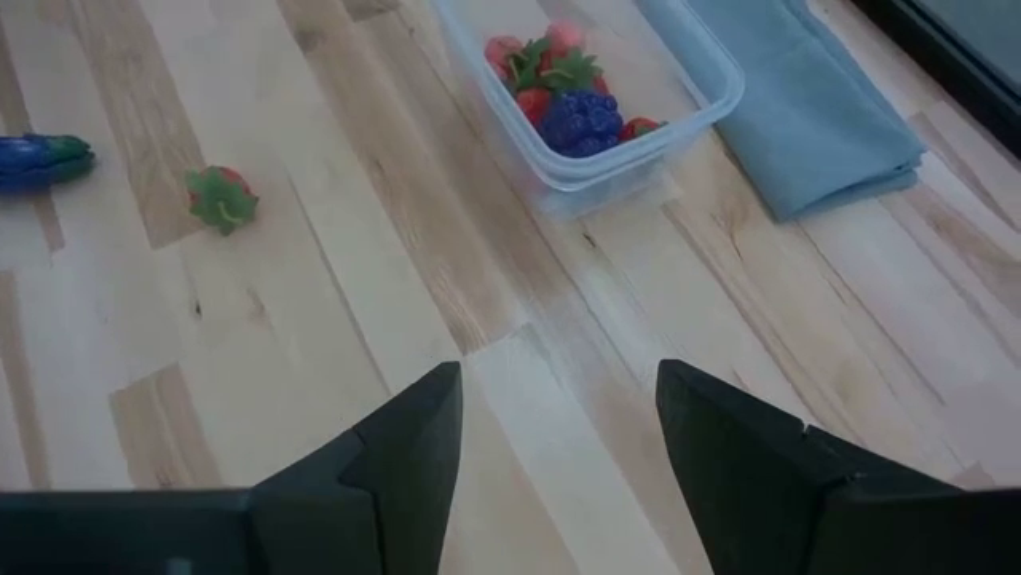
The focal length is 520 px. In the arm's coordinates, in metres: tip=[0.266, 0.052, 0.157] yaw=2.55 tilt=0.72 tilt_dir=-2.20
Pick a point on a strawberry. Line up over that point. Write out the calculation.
Strawberry: pixel (533, 98)
Spot straight below the gripper: (519, 443)
Error right in the picture ≈ 0.006 m
Error up in the picture ≈ 0.203 m
Picture right, in the arm's axes = (cos(yaw), sin(yaw)) = (cos(2.55), sin(2.55)) = (-0.830, 0.558)
Picture up, in the arm's axes = (-sin(yaw), cos(yaw)) = (-0.558, -0.830)
Move = error right × picture right + error up × picture up = 0.006 × (-0.830, 0.558) + 0.203 × (-0.558, -0.830) = (-0.118, -0.165) m
Goal = tip + move = (0.266, 0.052) + (-0.118, -0.165) = (0.148, -0.113) m
Length of the move = √((-0.118)² + (-0.165)²) = 0.203 m
Lined up to begin with (within 0.02 m)? 0.203 ≥ 0.02, so no
